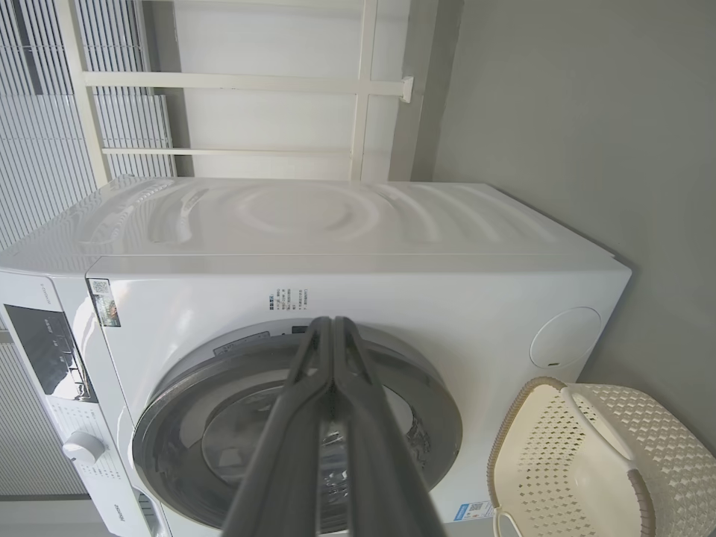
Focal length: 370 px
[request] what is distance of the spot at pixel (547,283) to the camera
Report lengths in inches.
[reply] That's 18.5 inches.
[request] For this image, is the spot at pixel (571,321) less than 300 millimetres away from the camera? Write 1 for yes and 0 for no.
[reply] 0
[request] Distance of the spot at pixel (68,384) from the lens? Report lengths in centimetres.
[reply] Maybe 42.5 centimetres.
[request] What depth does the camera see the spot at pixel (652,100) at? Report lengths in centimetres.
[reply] Approximately 47.6 centimetres.
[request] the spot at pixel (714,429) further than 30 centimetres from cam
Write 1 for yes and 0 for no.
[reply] 1
